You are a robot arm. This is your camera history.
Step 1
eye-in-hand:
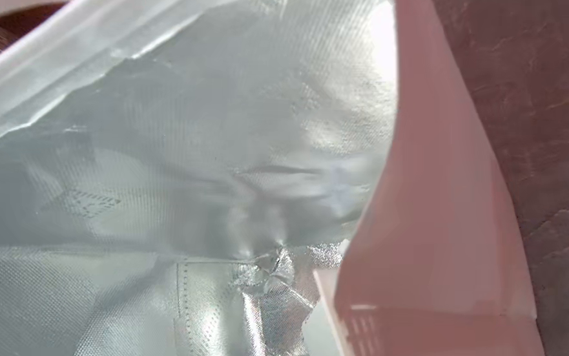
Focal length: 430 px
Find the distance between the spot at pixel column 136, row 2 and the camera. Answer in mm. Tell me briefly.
Roughly 98 mm from the viewpoint.
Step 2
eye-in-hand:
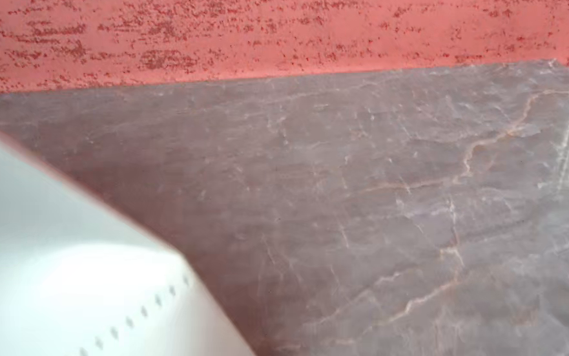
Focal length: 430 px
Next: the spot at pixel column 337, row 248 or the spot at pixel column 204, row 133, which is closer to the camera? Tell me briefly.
The spot at pixel column 337, row 248, it seems.
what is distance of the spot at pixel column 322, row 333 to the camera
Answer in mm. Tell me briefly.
Estimated at 218 mm.
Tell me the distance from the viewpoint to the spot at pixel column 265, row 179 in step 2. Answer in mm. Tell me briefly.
Its depth is about 327 mm.
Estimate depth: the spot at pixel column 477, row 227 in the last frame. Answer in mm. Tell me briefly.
It's about 255 mm away.
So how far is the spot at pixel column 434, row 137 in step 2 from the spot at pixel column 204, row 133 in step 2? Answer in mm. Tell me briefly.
That's roughly 190 mm.
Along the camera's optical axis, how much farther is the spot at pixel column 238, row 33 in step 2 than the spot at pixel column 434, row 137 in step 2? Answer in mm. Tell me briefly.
Depth difference is 138 mm.
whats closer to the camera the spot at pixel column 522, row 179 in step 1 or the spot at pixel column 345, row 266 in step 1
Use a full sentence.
The nearer one is the spot at pixel column 345, row 266 in step 1.
